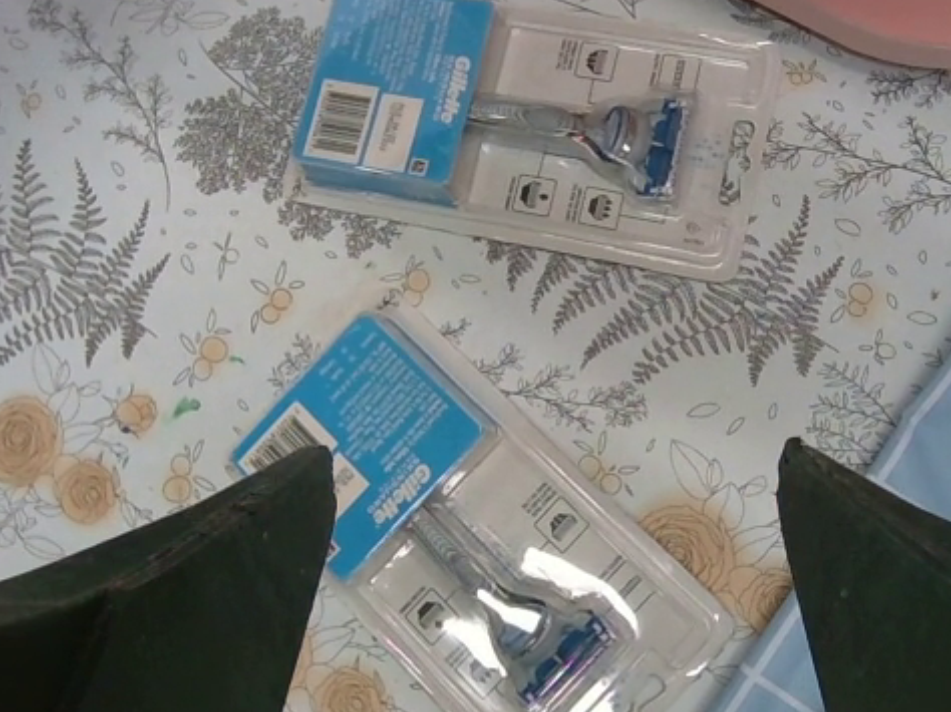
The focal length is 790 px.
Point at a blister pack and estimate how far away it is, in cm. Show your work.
Position in the image: (586, 135)
Edge pixels: (314, 79), (754, 164)
Apparent span = sqrt((754 - 314)^2 + (164 - 79)^2) = 448 px
Real span ≈ 18.3 cm
Distance from the camera = focal length * real span / apparent span = 790 * 18.3 / 448 = 32.3 cm
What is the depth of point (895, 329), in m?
0.301
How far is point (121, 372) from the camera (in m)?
0.342
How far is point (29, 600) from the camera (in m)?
0.077
